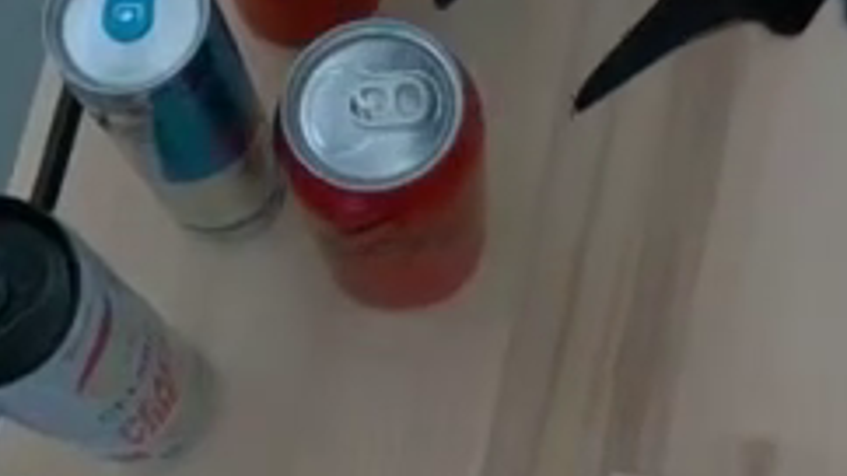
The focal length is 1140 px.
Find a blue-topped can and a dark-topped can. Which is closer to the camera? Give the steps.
Blue-topped can: at (145, 43), depth ≈ 33.7 cm
Dark-topped can: at (26, 330), depth ≈ 29.9 cm
Depths: 29.9 < 33.7
Closer to the camera: dark-topped can
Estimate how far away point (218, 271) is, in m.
0.460
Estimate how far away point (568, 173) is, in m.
0.498
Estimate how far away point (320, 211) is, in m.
0.342
